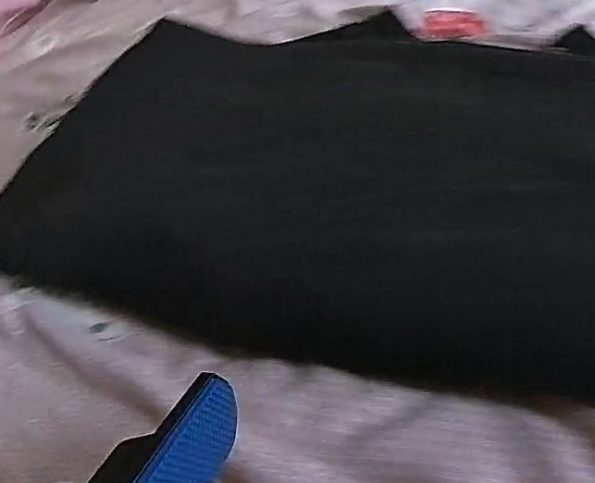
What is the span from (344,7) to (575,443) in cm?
39.2

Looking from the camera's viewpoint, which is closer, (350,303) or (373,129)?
(350,303)

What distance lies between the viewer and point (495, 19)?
388mm

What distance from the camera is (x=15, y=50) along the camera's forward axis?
550mm

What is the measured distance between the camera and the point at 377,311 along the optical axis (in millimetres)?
180

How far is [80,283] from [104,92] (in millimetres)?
137

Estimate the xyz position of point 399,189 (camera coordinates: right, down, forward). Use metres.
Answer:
(0.041, -0.021, 0.226)

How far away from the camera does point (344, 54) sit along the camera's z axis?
13.27 inches

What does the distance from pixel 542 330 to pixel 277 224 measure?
10.6 centimetres

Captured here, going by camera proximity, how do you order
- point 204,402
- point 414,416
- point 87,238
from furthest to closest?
point 87,238 > point 414,416 > point 204,402

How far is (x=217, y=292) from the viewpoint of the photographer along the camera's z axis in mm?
207

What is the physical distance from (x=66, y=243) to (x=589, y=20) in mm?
375

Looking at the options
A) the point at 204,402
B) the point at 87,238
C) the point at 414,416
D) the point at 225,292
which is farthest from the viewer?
the point at 87,238

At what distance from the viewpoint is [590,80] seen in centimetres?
26.4

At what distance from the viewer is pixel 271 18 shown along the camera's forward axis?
0.439m

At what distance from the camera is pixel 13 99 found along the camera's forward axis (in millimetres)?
441

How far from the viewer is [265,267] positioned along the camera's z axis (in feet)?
0.660

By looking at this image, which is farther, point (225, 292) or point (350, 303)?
point (225, 292)

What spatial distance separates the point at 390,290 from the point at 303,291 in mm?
29

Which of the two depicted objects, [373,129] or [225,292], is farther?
[373,129]

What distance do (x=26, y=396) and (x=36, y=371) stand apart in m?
0.012

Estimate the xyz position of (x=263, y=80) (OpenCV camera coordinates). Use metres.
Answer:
(-0.023, -0.091, 0.321)

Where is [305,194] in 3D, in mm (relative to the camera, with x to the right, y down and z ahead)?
(3, -19, 233)
